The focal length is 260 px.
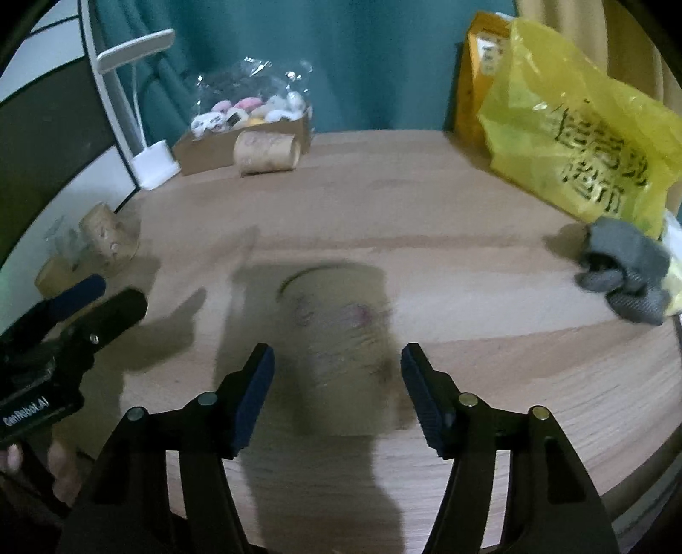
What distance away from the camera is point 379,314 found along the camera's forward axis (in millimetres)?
191

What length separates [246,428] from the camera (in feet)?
0.24

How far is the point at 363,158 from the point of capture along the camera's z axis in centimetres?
36.4

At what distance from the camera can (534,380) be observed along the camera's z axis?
0.14 m

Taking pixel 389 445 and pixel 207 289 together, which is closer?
pixel 389 445

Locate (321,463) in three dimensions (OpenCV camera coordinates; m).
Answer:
(-0.010, 0.109, 0.128)

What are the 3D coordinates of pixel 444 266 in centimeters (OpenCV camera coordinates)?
(9.2, -1.1, 21.3)

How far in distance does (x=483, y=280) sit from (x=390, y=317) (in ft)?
0.29

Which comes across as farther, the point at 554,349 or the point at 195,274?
the point at 195,274

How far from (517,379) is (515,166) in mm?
275

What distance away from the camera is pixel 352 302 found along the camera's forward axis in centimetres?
19.9

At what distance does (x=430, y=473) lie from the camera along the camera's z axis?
11.6 cm

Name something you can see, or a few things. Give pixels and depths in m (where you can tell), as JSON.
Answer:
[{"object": "yellow bag", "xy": [584, 141]}, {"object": "gray glove", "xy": [622, 269]}, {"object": "wooden table", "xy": [469, 298], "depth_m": 0.189}, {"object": "cardboard box", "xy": [213, 145], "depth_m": 0.370}, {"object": "paper cup", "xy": [341, 341], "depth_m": 0.179}]

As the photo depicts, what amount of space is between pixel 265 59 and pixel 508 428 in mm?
565

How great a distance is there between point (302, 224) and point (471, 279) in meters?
0.17

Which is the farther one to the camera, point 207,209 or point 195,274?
point 207,209

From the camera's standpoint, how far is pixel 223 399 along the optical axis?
0.08 m

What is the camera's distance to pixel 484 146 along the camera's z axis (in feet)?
1.19
